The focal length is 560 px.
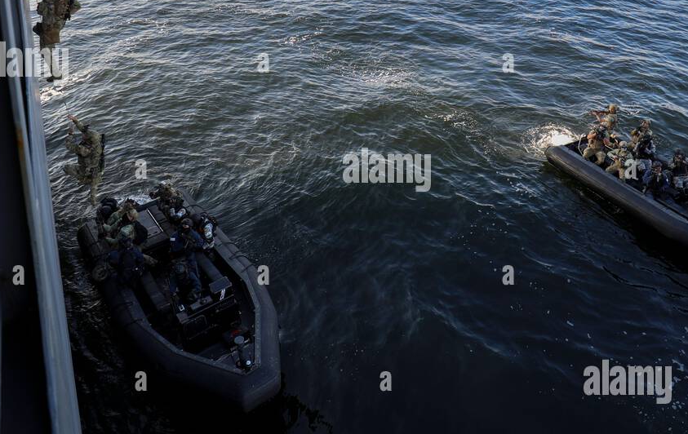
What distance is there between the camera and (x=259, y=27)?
36822 mm

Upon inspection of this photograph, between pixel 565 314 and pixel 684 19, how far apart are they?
31.2m

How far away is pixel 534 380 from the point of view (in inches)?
605

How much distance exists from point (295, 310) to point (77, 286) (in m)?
6.99

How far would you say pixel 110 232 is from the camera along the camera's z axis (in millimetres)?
17435

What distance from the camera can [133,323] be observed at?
616 inches

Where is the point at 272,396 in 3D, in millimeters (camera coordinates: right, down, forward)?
(-1761, 4531, 14433)

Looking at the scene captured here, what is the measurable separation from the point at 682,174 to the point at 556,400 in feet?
39.3

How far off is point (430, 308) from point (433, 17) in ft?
86.9

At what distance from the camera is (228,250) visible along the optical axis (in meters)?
17.8

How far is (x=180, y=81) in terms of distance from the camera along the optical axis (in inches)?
1213

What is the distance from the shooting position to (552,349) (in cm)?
1625

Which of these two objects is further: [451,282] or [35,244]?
[451,282]

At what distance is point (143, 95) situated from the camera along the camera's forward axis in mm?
29628

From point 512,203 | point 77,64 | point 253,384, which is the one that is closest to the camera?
point 253,384

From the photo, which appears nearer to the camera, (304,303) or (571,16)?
(304,303)

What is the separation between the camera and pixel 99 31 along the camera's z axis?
3648cm

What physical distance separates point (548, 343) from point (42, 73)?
99.6 ft

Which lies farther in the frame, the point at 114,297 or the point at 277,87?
the point at 277,87

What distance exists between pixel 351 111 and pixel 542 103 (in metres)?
10.1

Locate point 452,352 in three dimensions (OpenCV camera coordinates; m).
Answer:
(3.20, 3.97, 16.24)

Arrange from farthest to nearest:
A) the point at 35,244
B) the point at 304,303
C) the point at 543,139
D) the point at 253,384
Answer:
the point at 543,139
the point at 304,303
the point at 253,384
the point at 35,244

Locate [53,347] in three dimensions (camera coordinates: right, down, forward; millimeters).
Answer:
(-2335, 1058, 4749)
